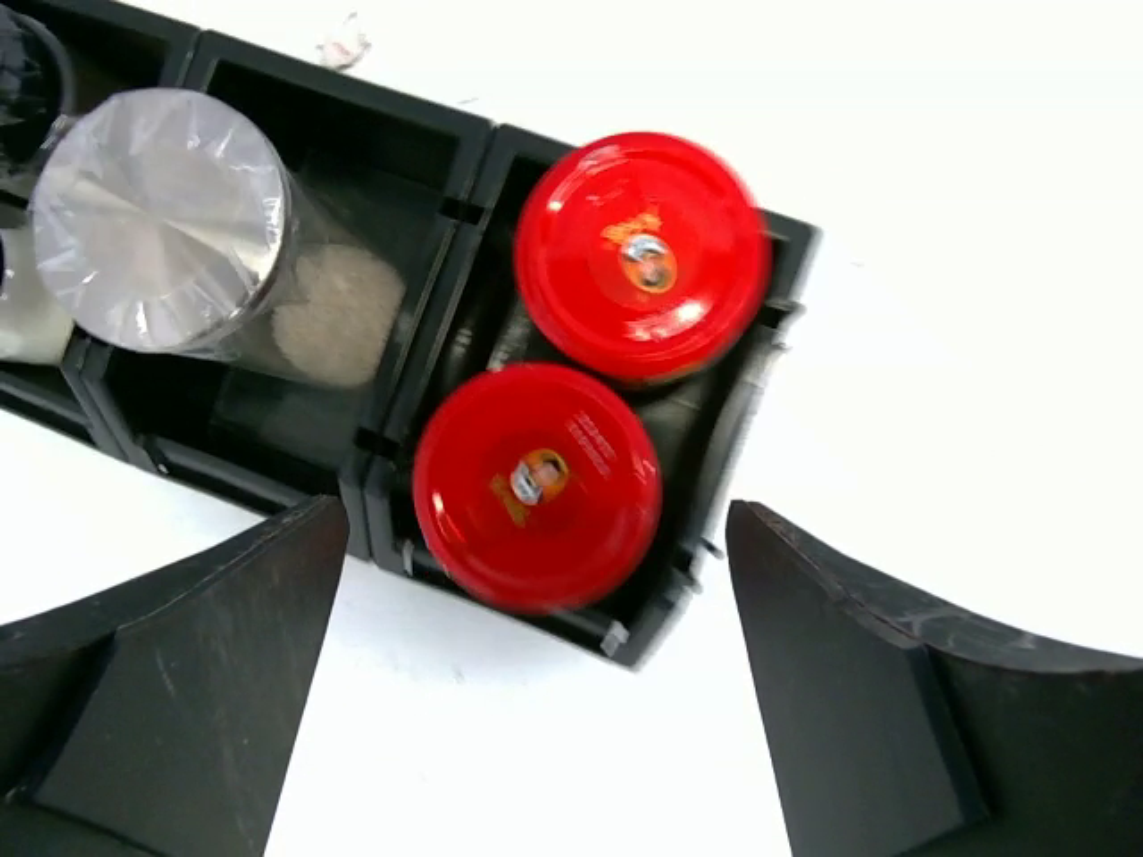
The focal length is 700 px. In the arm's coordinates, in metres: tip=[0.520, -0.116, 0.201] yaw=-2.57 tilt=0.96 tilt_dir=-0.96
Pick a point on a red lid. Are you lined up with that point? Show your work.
Red lid: at (538, 486)
Spot straight below the gripper: (551, 508)
Error right in the picture ≈ -0.003 m
Error up in the picture ≈ 0.006 m
Picture right, in the arm's axes = (cos(yaw), sin(yaw)) = (cos(-2.57), sin(-2.57)) = (-0.841, -0.541)
Picture up, in the arm's axes = (-sin(yaw), cos(yaw)) = (0.541, -0.841)
Move = error right · picture right + error up · picture up = -0.003 · (-0.841, -0.541) + 0.006 · (0.541, -0.841) = (0.006, -0.003) m
Target = tip + move = (0.520, -0.116) + (0.006, -0.003) = (0.526, -0.119) m
Length of the move = √(0.006² + (-0.003)²) = 0.007 m
Lined up (within 0.02 m)? 0.007 < 0.02, so yes
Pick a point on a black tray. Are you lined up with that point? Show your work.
Black tray: at (477, 329)
Spot straight below the gripper: (551, 508)
Error right in the picture ≈ -0.032 m
Error up in the picture ≈ 0.065 m
Picture right, in the arm's axes = (cos(yaw), sin(yaw)) = (cos(-2.57), sin(-2.57)) = (-0.841, -0.541)
Picture up, in the arm's axes = (-sin(yaw), cos(yaw)) = (0.541, -0.841)
Move = error right · picture right + error up · picture up = -0.032 · (-0.841, -0.541) + 0.065 · (0.541, -0.841) = (0.062, -0.037) m
Target = tip + move = (0.520, -0.116) + (0.062, -0.037) = (0.582, -0.153) m
Length of the move = √(0.062² + (-0.037)²) = 0.072 m
Lined up (within 0.02 m)? 0.072 ≥ 0.02, so no
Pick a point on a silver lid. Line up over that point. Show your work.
Silver lid: at (161, 200)
Spot straight below the gripper: (551, 508)
Error right in the picture ≈ -0.094 m
Error up in the picture ≈ 0.077 m
Picture right, in the arm's axes = (cos(yaw), sin(yaw)) = (cos(-2.57), sin(-2.57)) = (-0.841, -0.541)
Picture up, in the arm's axes = (-sin(yaw), cos(yaw)) = (0.541, -0.841)
Move = error right · picture right + error up · picture up = -0.094 · (-0.841, -0.541) + 0.077 · (0.541, -0.841) = (0.121, -0.014) m
Target = tip + move = (0.520, -0.116) + (0.121, -0.014) = (0.641, -0.130) m
Length of the move = √(0.121² + (-0.014)²) = 0.122 m
Already lined up (within 0.02 m)? 0.122 ≥ 0.02, so no
